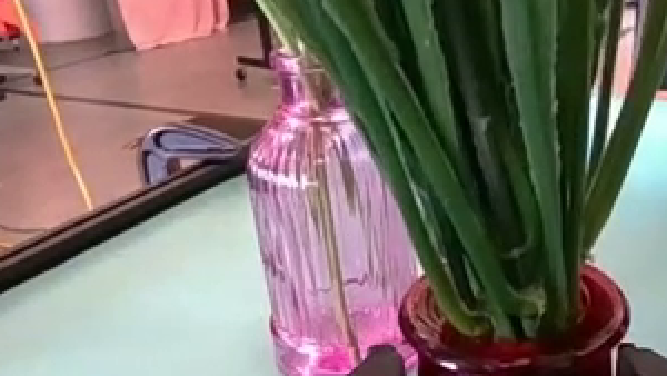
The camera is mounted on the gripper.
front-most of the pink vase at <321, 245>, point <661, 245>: the pink vase at <321, 245>
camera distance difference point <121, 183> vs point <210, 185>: 2.409 m
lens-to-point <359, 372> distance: 0.094 m
